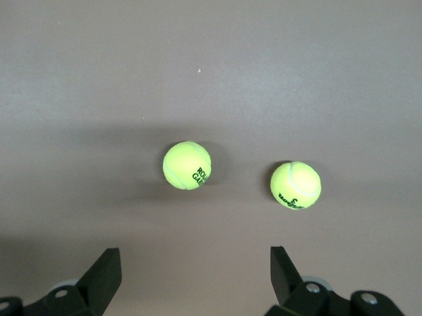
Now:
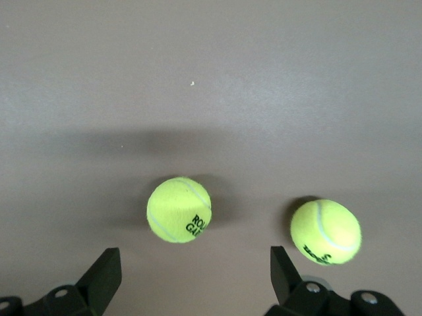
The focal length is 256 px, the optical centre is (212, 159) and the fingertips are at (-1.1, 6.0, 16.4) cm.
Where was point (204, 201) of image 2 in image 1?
[206, 158]
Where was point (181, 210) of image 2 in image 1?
[189, 163]
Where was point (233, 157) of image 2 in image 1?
[229, 128]
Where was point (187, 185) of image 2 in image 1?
[194, 146]
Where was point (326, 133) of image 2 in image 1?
[300, 112]
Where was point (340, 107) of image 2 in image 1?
[311, 92]
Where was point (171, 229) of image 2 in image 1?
[181, 177]
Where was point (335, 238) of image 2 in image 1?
[301, 187]
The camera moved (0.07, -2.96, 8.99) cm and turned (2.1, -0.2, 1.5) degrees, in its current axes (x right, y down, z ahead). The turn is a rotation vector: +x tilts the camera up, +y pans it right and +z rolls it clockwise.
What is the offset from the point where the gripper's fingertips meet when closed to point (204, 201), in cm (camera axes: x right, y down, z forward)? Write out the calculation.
Same point in image 1: (206, 158)
Lens distortion: small
Corrected for the turn = (206, 158) rotated by (-2.1, 0.2, -1.5) degrees = (207, 168)
Disparity in y = 168 - 201 = -33 px
Pixels from centre = 168 - 159 = 9 px
Depth = (focal length × move down - pixels from centre × move ahead) / disparity = (256 × (-2.96) - 9 × 8.99) / (-33) = (-757.76 - 80.91) / (-33) = -838.67 / (-33) = 25.4 cm
Right of the camera = (x - centre x) × depth / focal length = (204 - 212) × 25.4 / 256 = -0.8 cm
Down from the camera = (y - centre y) × depth / focal length = (201 - 159) × 25.4 / 256 = 4.2 cm
Offset = (right, down, depth) - fingertips = (-0.8, 4.2, 25.4) - (-1.1, 6.0, 16.4) = (0.3, -1.8, 9.0) cm
Between the fingers? no
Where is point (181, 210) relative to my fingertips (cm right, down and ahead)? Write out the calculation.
Same point in image 1: (189, 163)
Lens distortion: small
Corrected for the turn = (189, 163) rotated by (-2.1, 0.2, -1.5) degrees = (190, 173)
Disparity in y = 173 - 210 = -37 px
Pixels from centre = 173 - 159 = 14 px
Depth = (focal length × move down - pixels from centre × move ahead) / disparity = (256 × (-2.96) - 14 × 8.99) / (-37) = (-757.76 - 125.86) / (-37) = -883.62 / (-37) = 23.9 cm
Right of the camera = (x - centre x) × depth / focal length = (181 - 212) × 23.9 / 256 = -2.9 cm
Down from the camera = (y - centre y) × depth / focal length = (210 - 159) × 23.9 / 256 = 4.8 cm
Offset = (right, down, depth) - fingertips = (-2.9, 4.8, 23.9) - (-1.1, 6.0, 16.4) = (-1.8, -1.2, 7.5) cm
Between the fingers? no
